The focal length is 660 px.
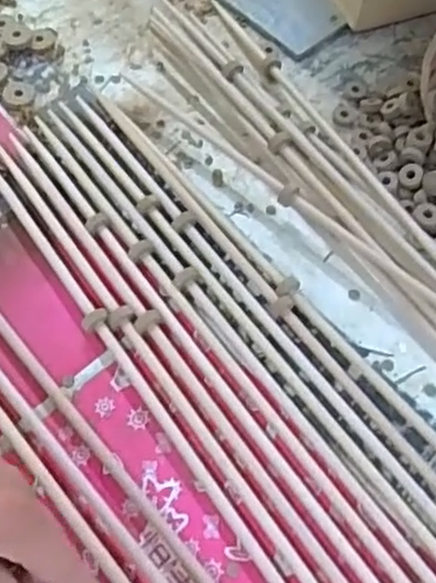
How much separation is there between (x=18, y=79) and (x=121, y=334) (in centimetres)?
34.5

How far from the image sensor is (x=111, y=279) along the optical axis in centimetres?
63.5

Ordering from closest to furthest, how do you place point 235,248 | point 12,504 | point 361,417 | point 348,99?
point 12,504
point 361,417
point 235,248
point 348,99

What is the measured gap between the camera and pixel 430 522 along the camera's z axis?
562 mm

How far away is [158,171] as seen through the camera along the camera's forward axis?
700mm

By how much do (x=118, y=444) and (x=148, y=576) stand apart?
0.336ft

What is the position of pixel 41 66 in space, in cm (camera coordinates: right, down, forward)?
(-21.0, -26.6, 76.1)

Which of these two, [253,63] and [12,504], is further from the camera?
[253,63]

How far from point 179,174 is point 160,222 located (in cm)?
7.1

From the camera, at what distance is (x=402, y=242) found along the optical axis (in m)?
0.66

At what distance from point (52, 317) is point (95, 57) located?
13.29 inches

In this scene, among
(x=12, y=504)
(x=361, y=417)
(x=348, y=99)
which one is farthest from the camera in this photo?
(x=348, y=99)

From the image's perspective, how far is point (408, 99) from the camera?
0.72m

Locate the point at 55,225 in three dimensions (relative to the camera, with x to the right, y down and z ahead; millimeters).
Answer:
(-162, -66, 657)

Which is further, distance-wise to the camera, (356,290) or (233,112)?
(233,112)

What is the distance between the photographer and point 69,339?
2.029 ft

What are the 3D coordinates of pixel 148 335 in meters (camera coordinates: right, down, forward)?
(-0.063, 0.038, 0.611)

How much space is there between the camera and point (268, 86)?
747mm

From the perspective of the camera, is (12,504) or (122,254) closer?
(12,504)

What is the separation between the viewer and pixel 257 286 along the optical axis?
645mm

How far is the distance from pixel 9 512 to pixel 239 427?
27.5 cm

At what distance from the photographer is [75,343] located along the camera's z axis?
617 millimetres

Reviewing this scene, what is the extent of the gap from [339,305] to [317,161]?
6.09 inches
